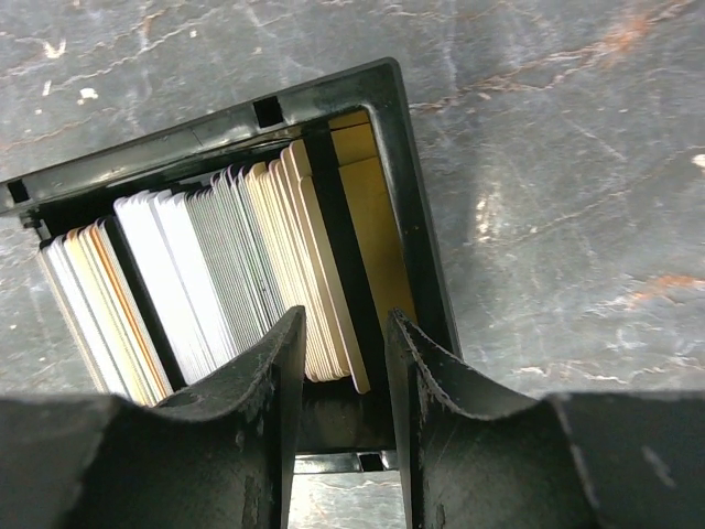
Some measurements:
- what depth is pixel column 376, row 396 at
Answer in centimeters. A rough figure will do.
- Approximately 16 cm
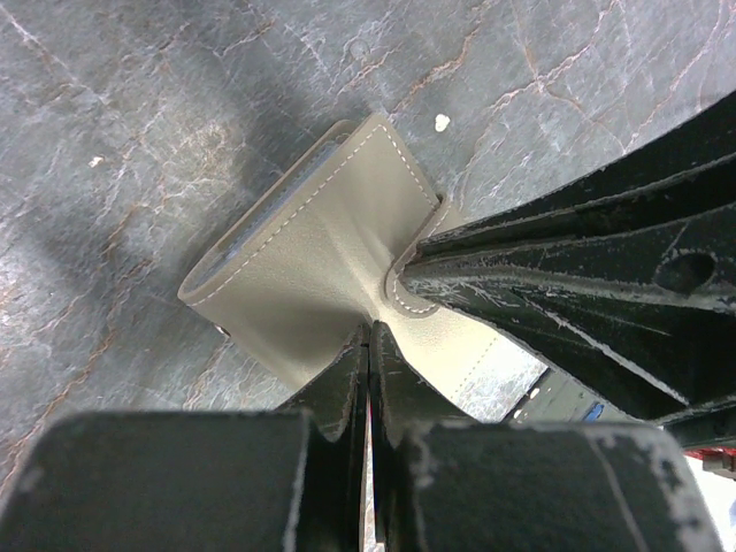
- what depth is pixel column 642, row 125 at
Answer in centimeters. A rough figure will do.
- Approximately 24 cm
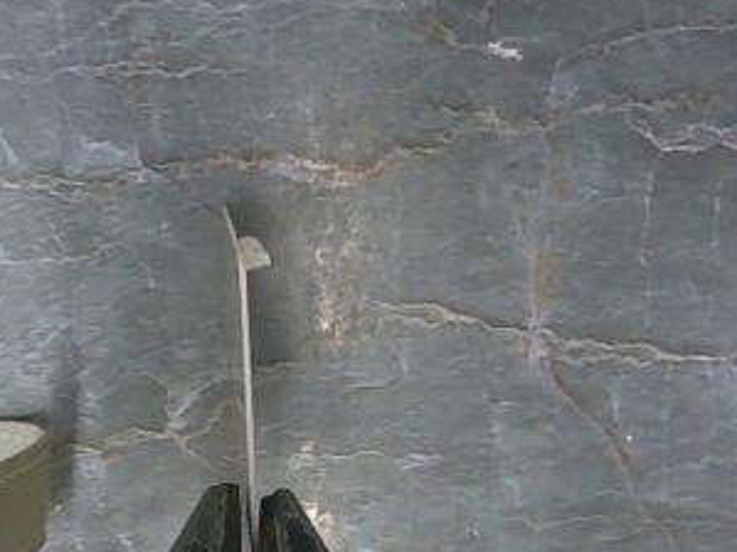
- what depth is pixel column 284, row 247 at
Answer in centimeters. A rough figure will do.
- Approximately 17 cm
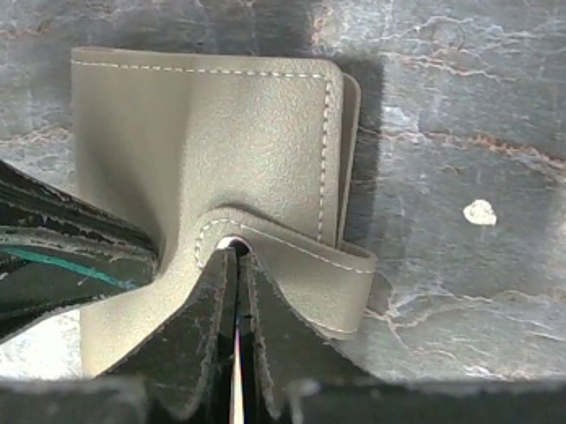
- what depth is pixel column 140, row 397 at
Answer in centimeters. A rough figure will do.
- Approximately 3 cm
